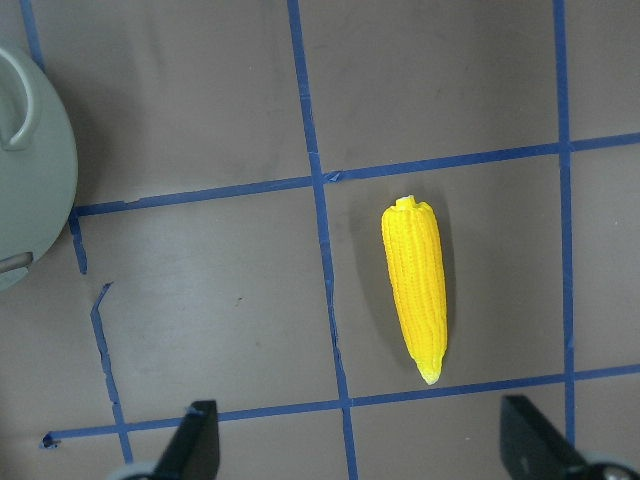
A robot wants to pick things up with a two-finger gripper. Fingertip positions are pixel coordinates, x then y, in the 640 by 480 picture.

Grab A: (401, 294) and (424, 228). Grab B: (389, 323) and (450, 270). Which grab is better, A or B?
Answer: B

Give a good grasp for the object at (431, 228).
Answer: [[381, 297], [453, 283]]

